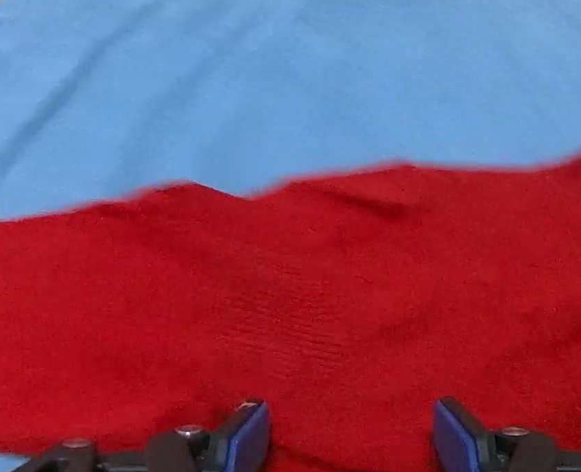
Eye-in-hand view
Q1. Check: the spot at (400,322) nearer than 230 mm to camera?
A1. yes

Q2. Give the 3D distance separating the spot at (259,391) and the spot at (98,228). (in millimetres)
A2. 116

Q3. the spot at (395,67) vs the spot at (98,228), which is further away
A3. spot at (395,67)

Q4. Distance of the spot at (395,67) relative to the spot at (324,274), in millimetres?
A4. 223

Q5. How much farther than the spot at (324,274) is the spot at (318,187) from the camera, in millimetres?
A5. 42

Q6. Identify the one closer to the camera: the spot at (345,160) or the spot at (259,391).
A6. spot at (259,391)

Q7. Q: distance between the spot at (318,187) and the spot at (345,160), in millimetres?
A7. 35

